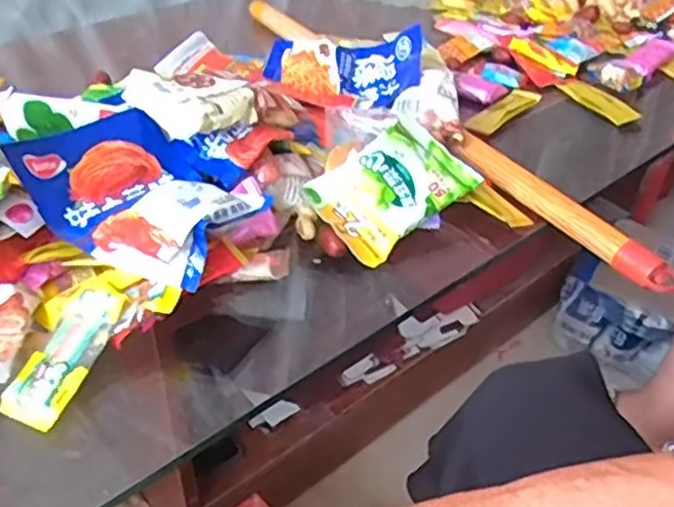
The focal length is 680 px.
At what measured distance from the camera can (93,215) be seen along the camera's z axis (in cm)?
47.0

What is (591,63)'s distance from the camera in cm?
78.5

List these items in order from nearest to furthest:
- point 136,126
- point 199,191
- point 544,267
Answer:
point 199,191 → point 136,126 → point 544,267

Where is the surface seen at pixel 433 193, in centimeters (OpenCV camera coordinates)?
(7.8, -4.8, 55.0)

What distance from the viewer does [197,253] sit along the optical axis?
43.8 centimetres

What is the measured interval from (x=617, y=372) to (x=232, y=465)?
63.3 centimetres

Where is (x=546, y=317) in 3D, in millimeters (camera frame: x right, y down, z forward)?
(349, 106, 1135)

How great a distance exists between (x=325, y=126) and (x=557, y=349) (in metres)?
0.67

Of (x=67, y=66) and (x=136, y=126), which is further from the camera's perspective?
(x=67, y=66)

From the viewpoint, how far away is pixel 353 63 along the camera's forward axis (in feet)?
2.32

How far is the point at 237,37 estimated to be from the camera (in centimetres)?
118.9

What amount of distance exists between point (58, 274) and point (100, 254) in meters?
0.05

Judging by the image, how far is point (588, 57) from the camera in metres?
0.81

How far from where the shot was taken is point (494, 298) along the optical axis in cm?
103.0

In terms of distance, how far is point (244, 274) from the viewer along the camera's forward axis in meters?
0.49

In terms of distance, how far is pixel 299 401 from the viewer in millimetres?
845

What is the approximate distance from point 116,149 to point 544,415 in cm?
35.3

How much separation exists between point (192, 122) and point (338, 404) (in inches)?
18.91

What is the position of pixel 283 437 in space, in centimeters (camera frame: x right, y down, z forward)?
(-6.5, 22.4, 83.1)

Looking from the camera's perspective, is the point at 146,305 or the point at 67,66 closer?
the point at 146,305

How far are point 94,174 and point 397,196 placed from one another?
22.8 cm

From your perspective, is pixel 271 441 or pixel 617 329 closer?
pixel 271 441

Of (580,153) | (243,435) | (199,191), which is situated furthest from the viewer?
(580,153)
